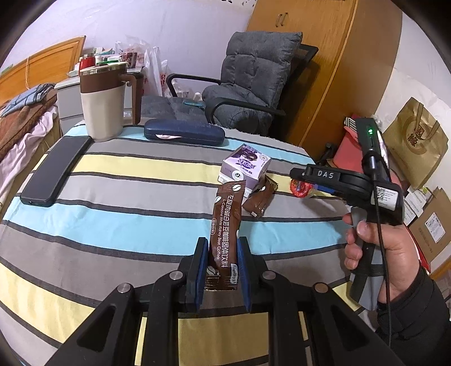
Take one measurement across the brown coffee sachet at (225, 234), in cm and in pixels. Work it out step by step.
Actual size ≈ 1.9 cm
Edges: (210, 233), (236, 235)
Size in pixels = √((236 − 210)² + (235 − 233)²) = 26 px
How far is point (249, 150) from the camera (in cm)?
24.6
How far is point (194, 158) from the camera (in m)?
0.263
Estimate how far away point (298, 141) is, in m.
0.637
